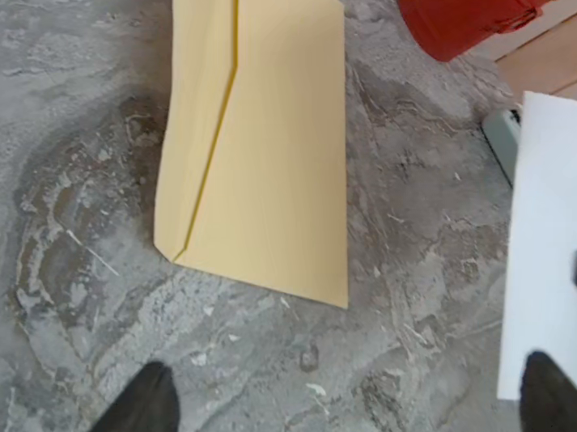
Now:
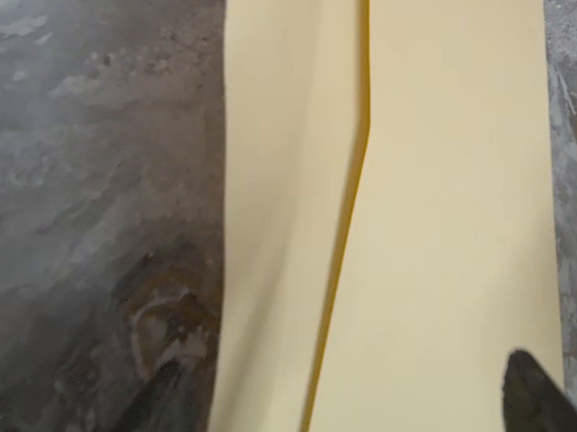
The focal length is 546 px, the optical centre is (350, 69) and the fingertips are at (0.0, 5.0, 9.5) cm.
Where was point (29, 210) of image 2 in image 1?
[85, 67]
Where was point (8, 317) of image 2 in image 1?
[78, 104]
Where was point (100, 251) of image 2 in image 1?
[113, 90]
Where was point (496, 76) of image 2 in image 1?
[311, 60]
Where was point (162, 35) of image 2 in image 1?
[136, 11]
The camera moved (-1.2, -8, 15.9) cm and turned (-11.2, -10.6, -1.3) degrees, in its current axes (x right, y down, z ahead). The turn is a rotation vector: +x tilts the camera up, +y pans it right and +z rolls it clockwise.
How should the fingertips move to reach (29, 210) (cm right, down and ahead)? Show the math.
Match in image 1: (85, 67)
Lens distortion: small
Without the rotation = (85, 67) rotated by (11.2, 10.6, 1.3) degrees = (198, -42)
Parallax in y = -42 − 210 = -252 px
Pixels from centre = -42 − 69 = -111 px
Depth = (focal length × move down − pixels from centre × move ahead) ÷ parallax = (546 × (-8) − (-111) × 15.9) ÷ (-252) = (-4368 − (-1764.9)) ÷ (-252) = -2603.1 ÷ (-252) = 10.3 cm
Right of the camera ≈ -6.0 cm
Down from the camera ≈ 2.5 cm
Offset = (right, down, depth) − fingertips = (-6.0, 2.5, 10.3) − (0.0, 5.0, 9.5) = (-6.0, -2.5, 0.8) cm
Would the fingertips close on that exact spot? no
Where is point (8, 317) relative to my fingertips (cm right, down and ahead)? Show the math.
Match in image 1: (78, 104)
Lens distortion: small
Without the rotation = (78, 104) rotated by (11.2, 10.6, 1.3) degrees = (194, -7)
Parallax in y = -7 − 317 = -324 px
Pixels from centre = -7 − 69 = -76 px
Depth = (focal length × move down − pixels from centre × move ahead) ÷ parallax = (546 × (-8) − (-76) × 15.9) ÷ (-324) = (-4368 − (-1208.4)) ÷ (-324) = -3159.6 ÷ (-324) = 9.8 cm
Right of the camera ≈ -6.1 cm
Down from the camera ≈ 4.1 cm
Offset = (right, down, depth) − fingertips = (-6.1, 4.1, 9.8) − (0.0, 5.0, 9.5) = (-6.1, -0.9, 0.3) cm
Would the fingertips close on that exact spot? no
